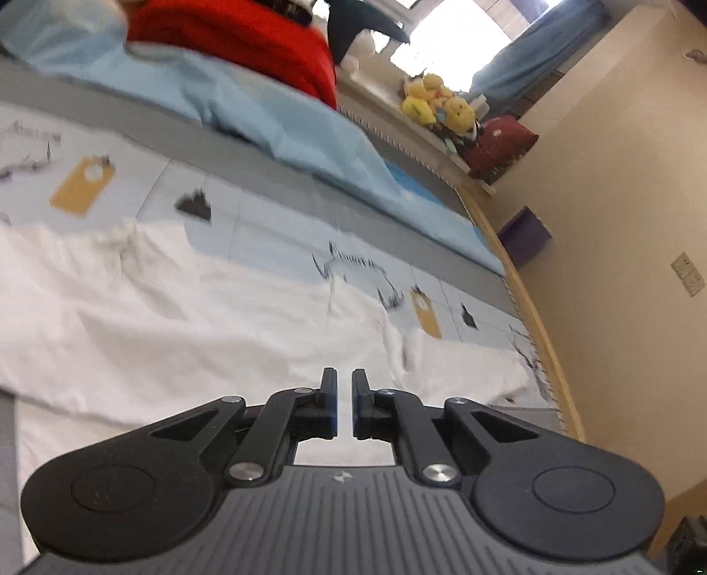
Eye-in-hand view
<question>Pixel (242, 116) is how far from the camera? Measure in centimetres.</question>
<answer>57.4 centimetres.</answer>
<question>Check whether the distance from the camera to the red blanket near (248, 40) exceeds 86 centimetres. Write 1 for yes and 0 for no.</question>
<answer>0</answer>
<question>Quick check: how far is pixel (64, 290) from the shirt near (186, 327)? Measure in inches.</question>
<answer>Estimated: 5.5 inches.</answer>
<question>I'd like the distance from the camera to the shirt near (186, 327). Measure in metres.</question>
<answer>Approximately 0.306 metres.</answer>
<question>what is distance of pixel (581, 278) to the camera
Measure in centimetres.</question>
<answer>The camera is 113.0 centimetres from pixel (581, 278).</answer>
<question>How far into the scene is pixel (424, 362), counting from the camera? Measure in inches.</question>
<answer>It's about 20.0 inches away.</answer>
